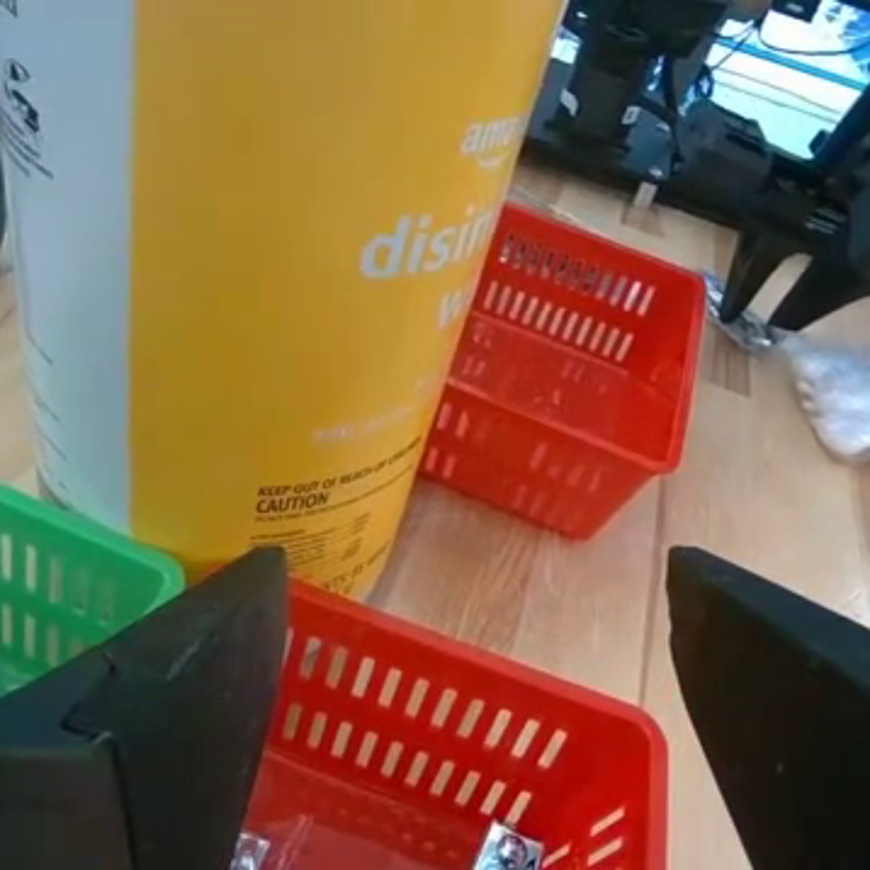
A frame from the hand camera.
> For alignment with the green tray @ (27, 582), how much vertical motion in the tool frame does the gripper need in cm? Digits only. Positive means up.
-4.7
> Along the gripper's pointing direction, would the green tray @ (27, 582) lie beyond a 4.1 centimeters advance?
yes
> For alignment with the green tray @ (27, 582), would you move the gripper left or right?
left
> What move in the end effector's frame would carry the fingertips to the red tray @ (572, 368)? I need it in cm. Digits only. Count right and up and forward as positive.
+6.5, -4.2, +28.5
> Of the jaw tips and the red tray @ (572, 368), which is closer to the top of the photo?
the red tray @ (572, 368)
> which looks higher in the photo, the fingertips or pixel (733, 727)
the fingertips
